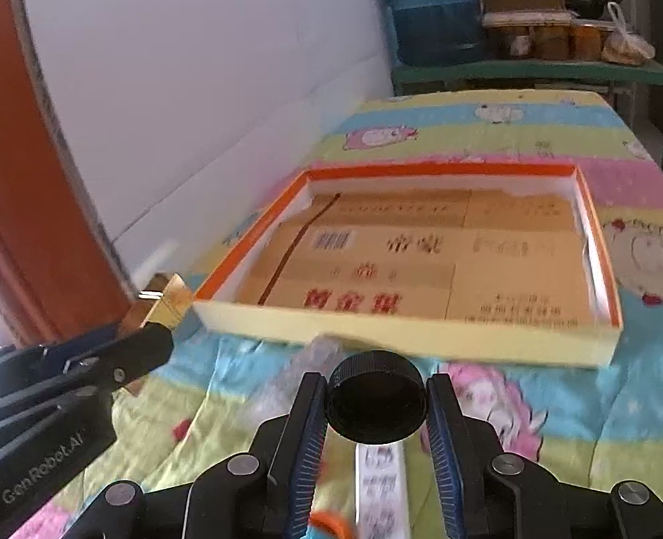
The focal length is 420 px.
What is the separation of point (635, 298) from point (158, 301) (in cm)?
30.5

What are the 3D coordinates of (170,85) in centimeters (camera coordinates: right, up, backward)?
(-17.3, 19.0, -38.3)

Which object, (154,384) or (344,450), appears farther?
(154,384)

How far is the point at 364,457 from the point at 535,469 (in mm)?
144

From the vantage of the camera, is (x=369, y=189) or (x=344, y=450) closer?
(x=344, y=450)

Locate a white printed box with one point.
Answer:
(382, 511)

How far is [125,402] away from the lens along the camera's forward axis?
0.283 metres

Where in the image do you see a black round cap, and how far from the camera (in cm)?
[376,396], 11.4 cm

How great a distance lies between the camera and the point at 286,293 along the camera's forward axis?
343 millimetres

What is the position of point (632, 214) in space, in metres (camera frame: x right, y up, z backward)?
(0.286, 0.055, -0.320)

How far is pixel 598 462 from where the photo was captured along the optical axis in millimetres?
165

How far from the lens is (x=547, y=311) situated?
0.256 m

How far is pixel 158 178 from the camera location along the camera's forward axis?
384mm

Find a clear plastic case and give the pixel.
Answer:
[297, 374]

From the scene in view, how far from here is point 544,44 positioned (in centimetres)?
90.8

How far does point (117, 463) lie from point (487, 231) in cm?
34.3

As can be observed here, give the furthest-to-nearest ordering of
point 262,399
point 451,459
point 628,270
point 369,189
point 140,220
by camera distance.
point 369,189, point 140,220, point 628,270, point 262,399, point 451,459

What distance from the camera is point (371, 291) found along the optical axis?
317 millimetres

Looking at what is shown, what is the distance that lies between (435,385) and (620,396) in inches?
6.44

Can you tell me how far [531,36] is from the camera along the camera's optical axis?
0.914 m
